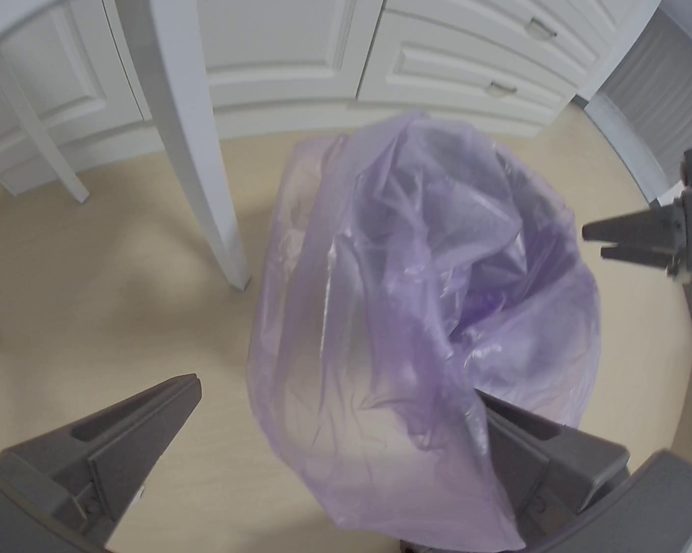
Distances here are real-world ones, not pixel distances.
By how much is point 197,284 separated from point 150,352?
118mm

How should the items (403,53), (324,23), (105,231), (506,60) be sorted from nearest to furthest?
(324,23) < (105,231) < (403,53) < (506,60)

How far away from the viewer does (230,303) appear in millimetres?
331

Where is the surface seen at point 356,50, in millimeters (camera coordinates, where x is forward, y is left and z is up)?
(337, -29, 382)

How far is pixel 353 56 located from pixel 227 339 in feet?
1.639

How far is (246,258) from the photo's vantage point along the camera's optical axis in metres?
0.359

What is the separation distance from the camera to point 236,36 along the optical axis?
251mm

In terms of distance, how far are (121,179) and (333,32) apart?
18.13 inches

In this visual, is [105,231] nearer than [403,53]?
Yes

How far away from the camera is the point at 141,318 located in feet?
0.944

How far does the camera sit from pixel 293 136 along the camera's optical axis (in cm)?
47.2

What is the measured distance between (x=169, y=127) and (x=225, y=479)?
380 millimetres

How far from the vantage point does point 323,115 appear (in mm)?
462

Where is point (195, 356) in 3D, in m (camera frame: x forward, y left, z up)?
(0.294, 0.196, -0.110)

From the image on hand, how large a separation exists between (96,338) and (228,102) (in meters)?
0.439

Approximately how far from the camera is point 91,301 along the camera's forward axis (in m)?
0.269

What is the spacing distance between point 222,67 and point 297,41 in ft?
0.412

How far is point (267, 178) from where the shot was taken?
1.380 ft

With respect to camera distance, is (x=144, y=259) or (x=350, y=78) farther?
(x=350, y=78)

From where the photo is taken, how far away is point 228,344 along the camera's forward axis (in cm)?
31.3

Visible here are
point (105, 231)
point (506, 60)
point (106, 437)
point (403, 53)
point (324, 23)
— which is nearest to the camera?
point (106, 437)

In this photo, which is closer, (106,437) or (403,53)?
(106,437)

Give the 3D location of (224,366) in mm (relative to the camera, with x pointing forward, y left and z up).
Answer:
(302, 156, -120)
